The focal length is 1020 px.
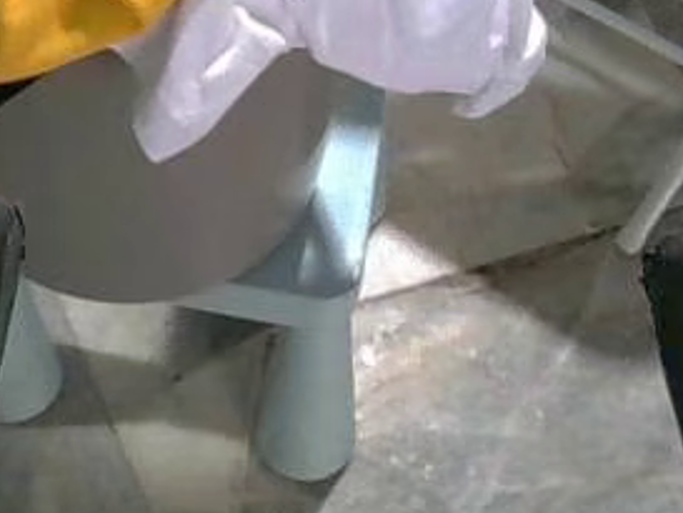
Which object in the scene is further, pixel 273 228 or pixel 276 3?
pixel 273 228

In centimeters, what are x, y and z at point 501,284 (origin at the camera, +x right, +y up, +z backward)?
(14.9, -2.6, -97.4)

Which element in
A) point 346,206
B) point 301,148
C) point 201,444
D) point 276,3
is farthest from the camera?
point 201,444

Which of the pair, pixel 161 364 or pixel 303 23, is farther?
pixel 161 364

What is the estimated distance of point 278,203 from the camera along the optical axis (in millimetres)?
582

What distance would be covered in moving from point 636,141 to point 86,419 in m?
0.624

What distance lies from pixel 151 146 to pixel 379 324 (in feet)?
1.972

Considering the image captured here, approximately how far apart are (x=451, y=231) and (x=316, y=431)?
11.34 inches

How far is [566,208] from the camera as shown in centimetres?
102.7

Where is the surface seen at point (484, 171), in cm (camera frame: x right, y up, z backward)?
(14.3, 8.6, -103.9)

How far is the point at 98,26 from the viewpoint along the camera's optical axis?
331 mm

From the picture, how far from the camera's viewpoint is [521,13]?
1.382 feet

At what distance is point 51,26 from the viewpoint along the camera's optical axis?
1.076 feet

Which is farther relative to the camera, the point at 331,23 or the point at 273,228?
the point at 273,228

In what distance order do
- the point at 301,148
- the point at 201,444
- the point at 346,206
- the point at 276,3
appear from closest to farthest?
the point at 276,3
the point at 301,148
the point at 346,206
the point at 201,444

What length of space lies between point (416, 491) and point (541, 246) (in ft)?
0.919

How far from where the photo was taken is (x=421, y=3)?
1.254 ft

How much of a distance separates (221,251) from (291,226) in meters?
0.074

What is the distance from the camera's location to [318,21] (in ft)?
1.167

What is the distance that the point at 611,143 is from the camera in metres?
1.073

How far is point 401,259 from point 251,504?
0.275m

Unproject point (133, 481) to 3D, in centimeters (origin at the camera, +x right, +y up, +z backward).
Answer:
(-17.3, -18.7, -84.0)

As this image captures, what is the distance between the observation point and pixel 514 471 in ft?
2.897
